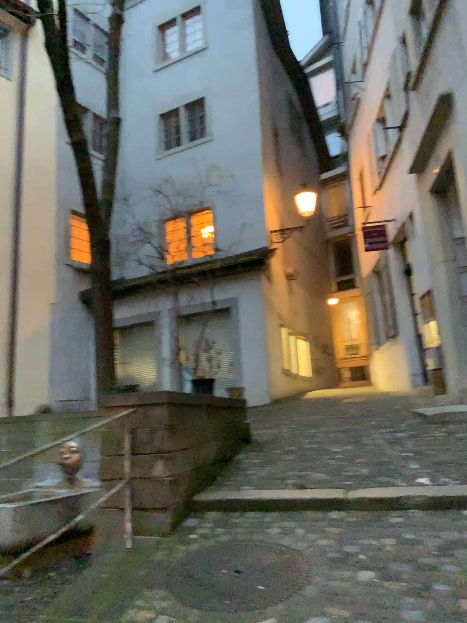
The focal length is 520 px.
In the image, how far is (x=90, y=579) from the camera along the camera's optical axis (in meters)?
2.67

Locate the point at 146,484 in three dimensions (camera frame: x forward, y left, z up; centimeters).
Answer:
(342, 57, -119)

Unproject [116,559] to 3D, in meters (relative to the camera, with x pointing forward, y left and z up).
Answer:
(2.85, 0.64, -1.40)

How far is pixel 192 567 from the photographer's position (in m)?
2.69

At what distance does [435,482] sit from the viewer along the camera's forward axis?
11.2 ft

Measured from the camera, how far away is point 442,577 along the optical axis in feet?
7.90

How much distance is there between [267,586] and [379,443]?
2.49 metres

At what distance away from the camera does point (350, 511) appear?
3219mm

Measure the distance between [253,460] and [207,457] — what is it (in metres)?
0.72

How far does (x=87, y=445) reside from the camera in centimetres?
340

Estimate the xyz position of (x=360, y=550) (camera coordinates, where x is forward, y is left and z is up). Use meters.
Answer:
(2.71, -0.67, -1.29)

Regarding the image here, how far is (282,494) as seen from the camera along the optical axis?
3.46 metres

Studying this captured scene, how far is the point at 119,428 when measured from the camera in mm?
3365

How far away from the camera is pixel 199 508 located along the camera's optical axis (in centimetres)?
347
